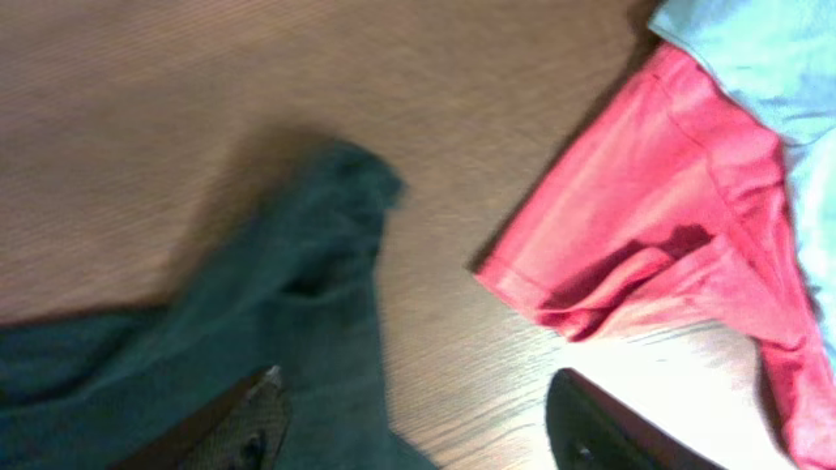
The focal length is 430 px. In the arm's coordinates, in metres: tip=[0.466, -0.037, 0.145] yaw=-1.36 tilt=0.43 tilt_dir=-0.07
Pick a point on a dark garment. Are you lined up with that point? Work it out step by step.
Dark garment: pixel (111, 374)
Spot straight below the gripper: (382, 291)
Offset right in the image ≈ -0.147 m
Offset up in the image ≈ -0.043 m
Image right, in the arm's axes = (cos(yaw), sin(yaw)) = (cos(-1.36), sin(-1.36)) = (0.209, -0.978)
Image up, in the arm's axes = (-sin(yaw), cos(yaw)) = (0.978, 0.209)
Move = offset right * image right + offset up * image up = -0.147 * (0.209, -0.978) + (-0.043) * (0.978, 0.209) = (-0.073, 0.135) m
Target = tip + move = (0.466, -0.037) + (-0.073, 0.135) = (0.393, 0.098) m
Distance to move = sqrt((-0.073)^2 + 0.135^2) = 0.153 m
Lined up (within 0.02 m)? 0.153 >= 0.02, so no
